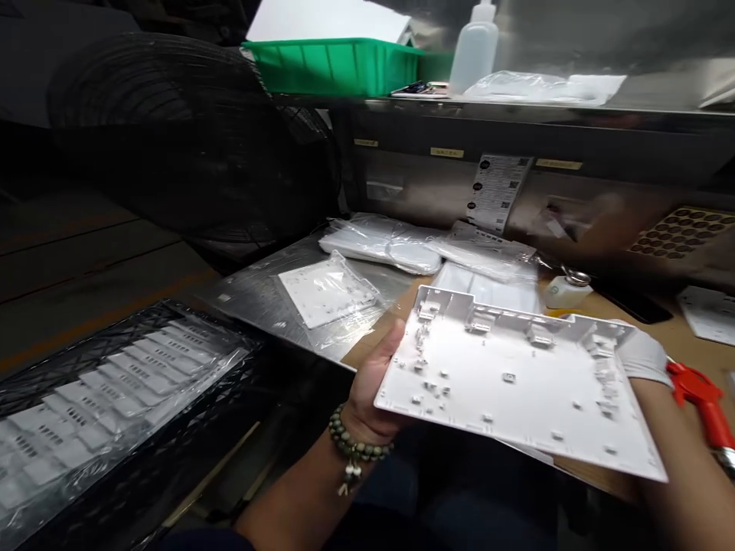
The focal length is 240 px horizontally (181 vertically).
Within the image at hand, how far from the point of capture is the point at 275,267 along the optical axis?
2.121 feet

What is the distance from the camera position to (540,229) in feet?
1.656

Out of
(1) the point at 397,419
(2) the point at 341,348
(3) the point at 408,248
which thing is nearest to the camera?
(1) the point at 397,419

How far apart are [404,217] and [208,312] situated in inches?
24.80

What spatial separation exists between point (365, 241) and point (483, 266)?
0.977 ft

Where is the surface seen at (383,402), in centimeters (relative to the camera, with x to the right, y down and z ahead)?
(1.5, 14.4, 20.4)

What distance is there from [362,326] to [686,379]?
529mm

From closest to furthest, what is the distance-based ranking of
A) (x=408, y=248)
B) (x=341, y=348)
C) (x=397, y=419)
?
(x=397, y=419), (x=341, y=348), (x=408, y=248)

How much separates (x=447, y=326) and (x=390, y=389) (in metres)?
0.102

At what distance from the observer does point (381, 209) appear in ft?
2.292

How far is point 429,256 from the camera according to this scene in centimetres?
54.8

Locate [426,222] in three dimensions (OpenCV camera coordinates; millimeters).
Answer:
(169, -197, 659)

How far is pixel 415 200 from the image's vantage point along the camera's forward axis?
26.89 inches

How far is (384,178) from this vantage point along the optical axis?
0.646 metres

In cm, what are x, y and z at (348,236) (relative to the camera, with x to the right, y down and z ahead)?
(-4.5, -13.1, 63.1)

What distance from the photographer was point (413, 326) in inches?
10.31

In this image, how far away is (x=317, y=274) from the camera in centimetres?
59.5

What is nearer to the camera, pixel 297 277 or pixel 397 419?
pixel 397 419

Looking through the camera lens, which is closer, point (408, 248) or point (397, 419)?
point (397, 419)

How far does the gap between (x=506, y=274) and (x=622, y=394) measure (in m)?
0.347

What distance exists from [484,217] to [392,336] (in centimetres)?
45.7

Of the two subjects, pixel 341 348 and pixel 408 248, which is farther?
pixel 408 248

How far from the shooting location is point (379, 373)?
0.220m
